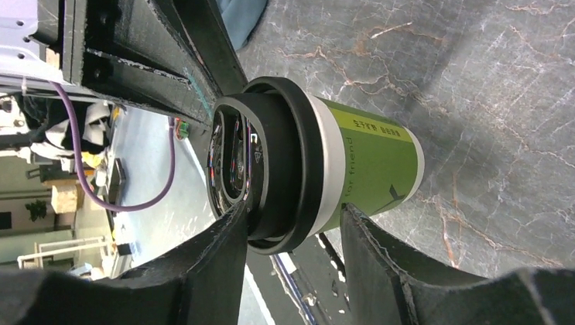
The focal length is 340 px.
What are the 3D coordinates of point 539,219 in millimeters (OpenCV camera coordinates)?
(132, 30, 169)

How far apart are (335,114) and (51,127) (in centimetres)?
89.5

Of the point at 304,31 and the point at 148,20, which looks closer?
the point at 148,20

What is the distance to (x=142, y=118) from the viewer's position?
0.673 metres

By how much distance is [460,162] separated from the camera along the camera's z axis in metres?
0.201

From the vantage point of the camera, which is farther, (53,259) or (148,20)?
(53,259)

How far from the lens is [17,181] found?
14.064 feet

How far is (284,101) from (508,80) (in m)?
0.129

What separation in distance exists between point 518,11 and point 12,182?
5.425m

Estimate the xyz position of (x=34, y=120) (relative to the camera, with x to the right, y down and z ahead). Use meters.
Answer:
(-0.652, -0.108, 0.881)

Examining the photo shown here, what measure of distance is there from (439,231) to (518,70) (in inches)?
4.10

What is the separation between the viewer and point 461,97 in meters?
0.201

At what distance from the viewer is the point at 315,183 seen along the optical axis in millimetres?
138

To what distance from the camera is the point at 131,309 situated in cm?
4.7

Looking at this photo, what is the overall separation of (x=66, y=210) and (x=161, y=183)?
476.6 cm

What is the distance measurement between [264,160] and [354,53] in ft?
0.549

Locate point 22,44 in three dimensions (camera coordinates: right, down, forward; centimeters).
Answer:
(-27.4, -12.2, 35.7)

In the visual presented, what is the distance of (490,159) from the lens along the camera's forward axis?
18.8 centimetres

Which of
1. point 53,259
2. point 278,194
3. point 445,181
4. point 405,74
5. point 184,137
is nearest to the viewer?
point 278,194

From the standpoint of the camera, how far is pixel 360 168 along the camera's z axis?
16.0 cm

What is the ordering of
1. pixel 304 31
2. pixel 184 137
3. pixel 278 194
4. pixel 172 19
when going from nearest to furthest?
1. pixel 278 194
2. pixel 172 19
3. pixel 304 31
4. pixel 184 137

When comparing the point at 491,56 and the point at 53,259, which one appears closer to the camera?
the point at 491,56

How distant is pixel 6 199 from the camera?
4235 mm
